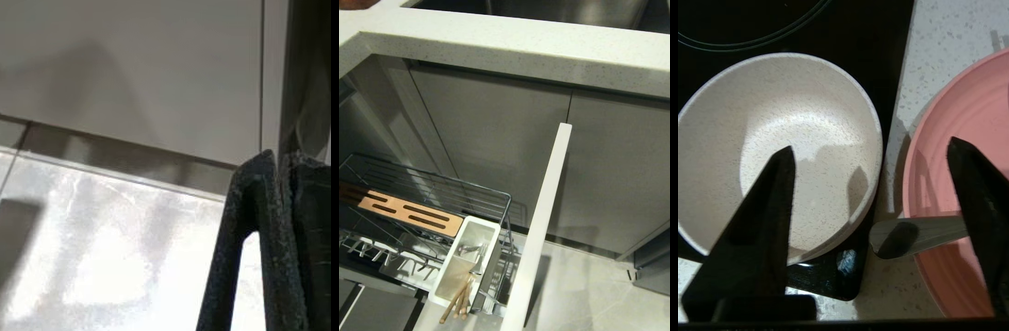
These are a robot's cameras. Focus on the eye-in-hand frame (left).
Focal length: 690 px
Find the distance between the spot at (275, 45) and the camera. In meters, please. 0.547
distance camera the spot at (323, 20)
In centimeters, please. 51.0
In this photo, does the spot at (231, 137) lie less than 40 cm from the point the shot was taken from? no
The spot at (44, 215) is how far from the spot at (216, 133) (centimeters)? 26.8
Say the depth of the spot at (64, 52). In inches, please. 25.3
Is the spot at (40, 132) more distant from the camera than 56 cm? yes
